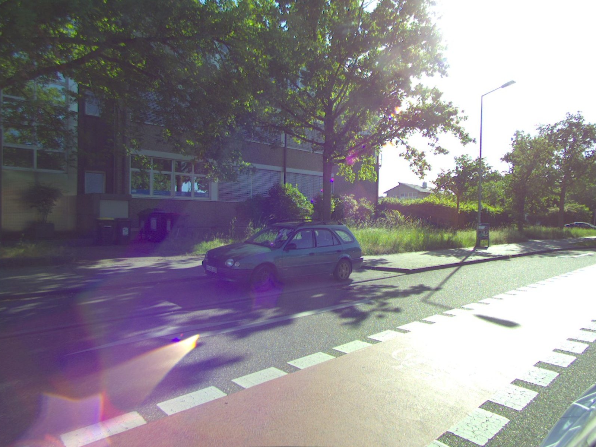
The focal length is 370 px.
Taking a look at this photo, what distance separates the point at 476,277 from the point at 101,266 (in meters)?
9.73

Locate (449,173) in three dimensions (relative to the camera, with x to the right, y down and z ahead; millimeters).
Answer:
(9878, -3178, 24419)

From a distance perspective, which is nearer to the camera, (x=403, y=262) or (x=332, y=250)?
(x=332, y=250)

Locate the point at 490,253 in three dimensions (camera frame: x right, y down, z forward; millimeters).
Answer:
(8173, 1238, 15976)

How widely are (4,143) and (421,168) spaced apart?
752 inches

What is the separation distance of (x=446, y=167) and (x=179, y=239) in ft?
60.1

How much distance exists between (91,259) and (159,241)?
4.15 meters

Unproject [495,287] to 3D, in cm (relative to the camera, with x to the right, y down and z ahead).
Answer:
(449, 140, 853)

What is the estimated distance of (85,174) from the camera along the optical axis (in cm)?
1778

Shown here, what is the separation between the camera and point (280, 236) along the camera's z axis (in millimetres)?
9767

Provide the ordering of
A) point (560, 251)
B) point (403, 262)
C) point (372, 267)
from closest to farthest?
1. point (372, 267)
2. point (403, 262)
3. point (560, 251)

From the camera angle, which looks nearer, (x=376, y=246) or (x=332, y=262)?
(x=332, y=262)

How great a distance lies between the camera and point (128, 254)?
11273 mm

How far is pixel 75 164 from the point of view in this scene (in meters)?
14.2

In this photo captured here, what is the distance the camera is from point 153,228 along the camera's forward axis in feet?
54.1

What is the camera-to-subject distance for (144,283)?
7867 mm

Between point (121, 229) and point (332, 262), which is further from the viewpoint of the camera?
point (121, 229)

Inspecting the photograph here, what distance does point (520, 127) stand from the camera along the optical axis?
32265 millimetres

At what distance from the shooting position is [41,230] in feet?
46.3

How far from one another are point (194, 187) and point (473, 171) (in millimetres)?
17156

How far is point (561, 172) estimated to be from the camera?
123 ft

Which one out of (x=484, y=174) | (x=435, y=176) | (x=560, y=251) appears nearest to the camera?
(x=560, y=251)

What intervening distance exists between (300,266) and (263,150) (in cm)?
1680
